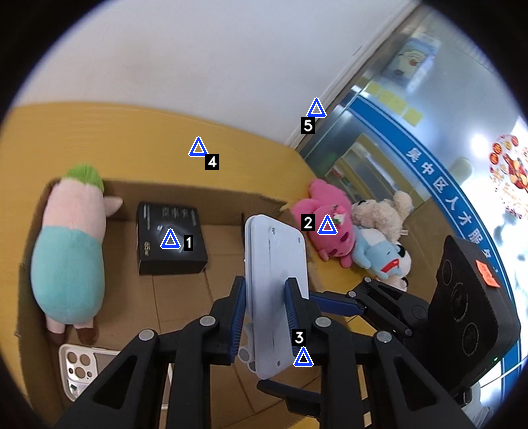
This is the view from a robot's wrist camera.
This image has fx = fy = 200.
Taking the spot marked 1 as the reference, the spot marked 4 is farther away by 26 cm.
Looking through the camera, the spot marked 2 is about 46 cm away.
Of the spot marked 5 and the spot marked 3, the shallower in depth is the spot marked 3.
